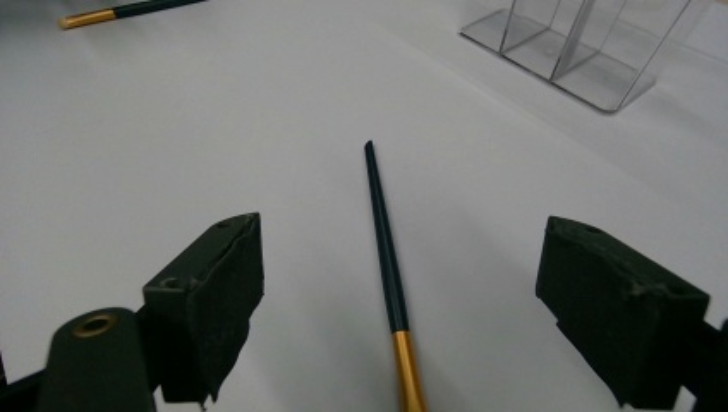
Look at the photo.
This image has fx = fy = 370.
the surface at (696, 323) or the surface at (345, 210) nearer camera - the surface at (696, 323)
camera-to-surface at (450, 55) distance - 26 centimetres
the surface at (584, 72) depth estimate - 23 centimetres
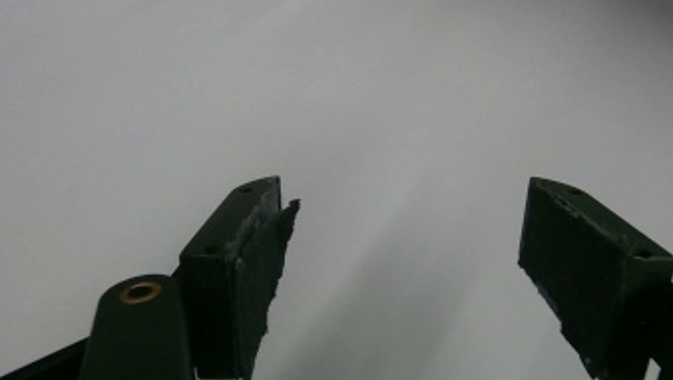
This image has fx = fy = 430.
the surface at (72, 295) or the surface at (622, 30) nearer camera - the surface at (72, 295)
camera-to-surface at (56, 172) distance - 21 centimetres
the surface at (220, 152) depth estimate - 22 centimetres
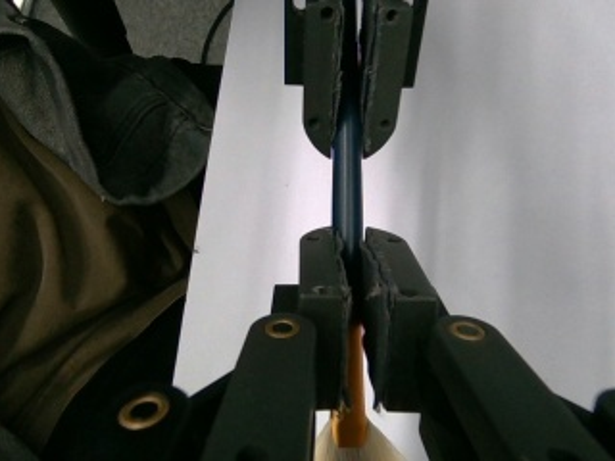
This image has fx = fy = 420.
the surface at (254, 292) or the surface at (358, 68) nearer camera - the surface at (358, 68)
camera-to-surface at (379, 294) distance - 8 centimetres
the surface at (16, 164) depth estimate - 27 centimetres
